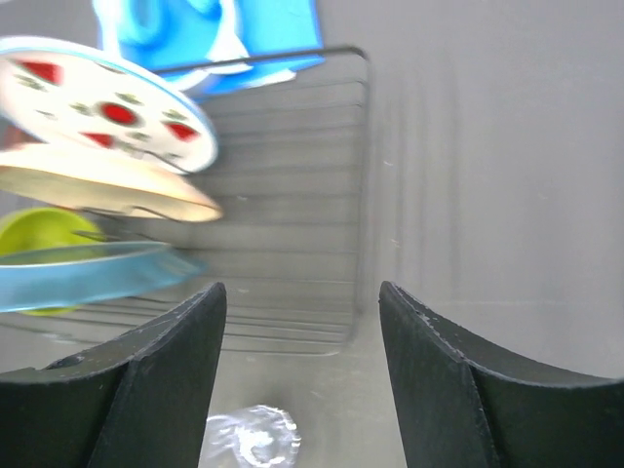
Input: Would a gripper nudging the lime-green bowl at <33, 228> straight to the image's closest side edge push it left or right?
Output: left
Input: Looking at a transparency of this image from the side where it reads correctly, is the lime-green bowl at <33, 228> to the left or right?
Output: left
